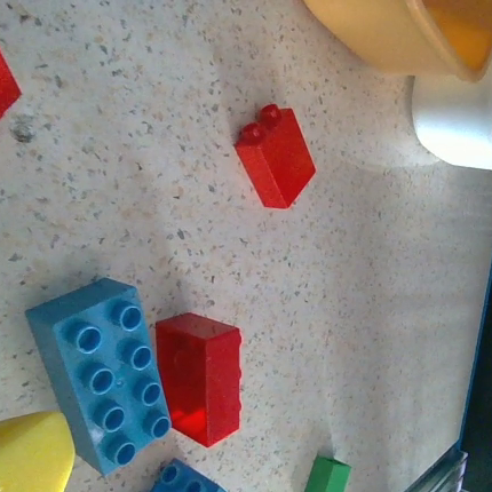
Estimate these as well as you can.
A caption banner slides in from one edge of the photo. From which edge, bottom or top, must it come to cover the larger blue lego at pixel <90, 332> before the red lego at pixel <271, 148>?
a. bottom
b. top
a
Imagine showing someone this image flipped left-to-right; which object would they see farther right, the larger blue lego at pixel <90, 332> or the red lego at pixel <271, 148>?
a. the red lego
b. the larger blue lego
b
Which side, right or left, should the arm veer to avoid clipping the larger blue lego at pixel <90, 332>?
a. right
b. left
a
